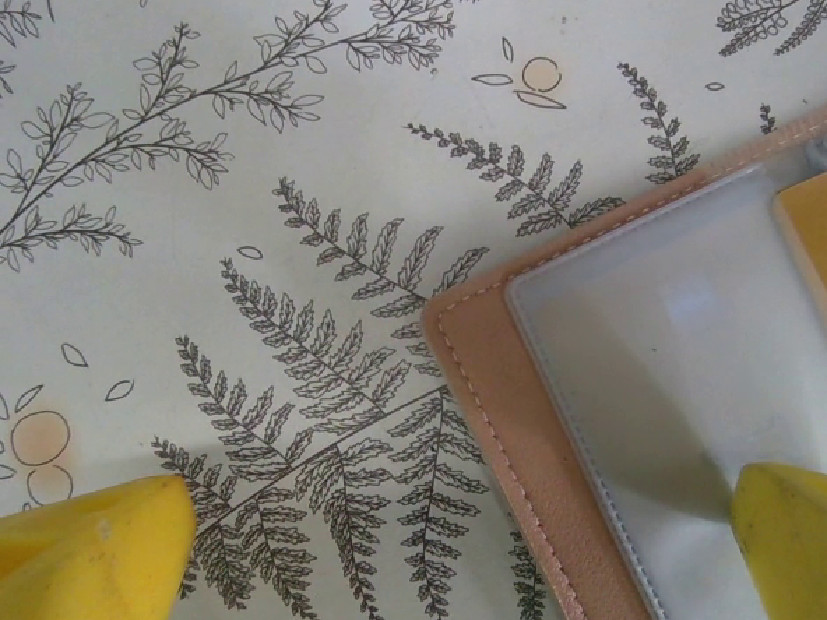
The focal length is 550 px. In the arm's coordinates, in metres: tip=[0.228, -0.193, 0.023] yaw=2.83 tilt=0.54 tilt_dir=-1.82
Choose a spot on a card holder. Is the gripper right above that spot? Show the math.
Card holder: pixel (489, 381)
Spot straight below the gripper: (464, 481)
Error right in the image ≈ 0.005 m
Error up in the image ≈ 0.020 m
Image right, in the arm's axes = (cos(yaw), sin(yaw)) = (cos(2.83), sin(2.83)) = (-0.952, 0.307)
Image up, in the arm's axes = (-sin(yaw), cos(yaw)) = (-0.307, -0.952)
Move = error right · image right + error up · image up = 0.005 · (-0.952, 0.307) + 0.020 · (-0.307, -0.952) = (-0.011, -0.018) m
Target = tip + move = (0.228, -0.193) + (-0.011, -0.018) = (0.217, -0.211) m
Length of the move = √((-0.011)² + (-0.018)²) = 0.021 m
Lined up (within 0.02 m)? 0.021 ≥ 0.02, so no
